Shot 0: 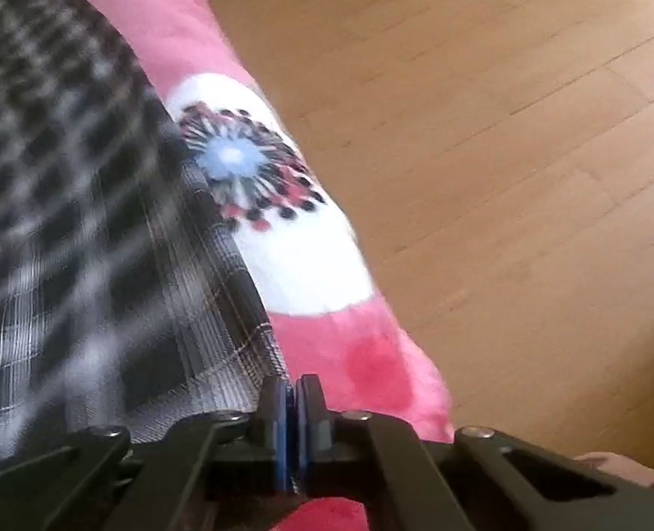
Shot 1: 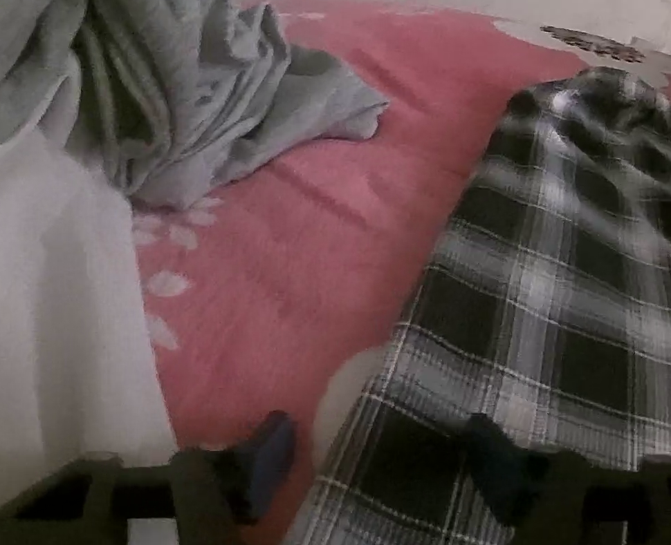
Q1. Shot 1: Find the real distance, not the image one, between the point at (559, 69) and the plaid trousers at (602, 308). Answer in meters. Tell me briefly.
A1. It's about 0.320 m.

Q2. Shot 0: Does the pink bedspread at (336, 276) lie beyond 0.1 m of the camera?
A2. yes

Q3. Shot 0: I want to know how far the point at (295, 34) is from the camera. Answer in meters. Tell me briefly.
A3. It's 1.309 m away.

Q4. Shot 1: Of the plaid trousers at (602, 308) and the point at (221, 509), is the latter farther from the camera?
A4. no

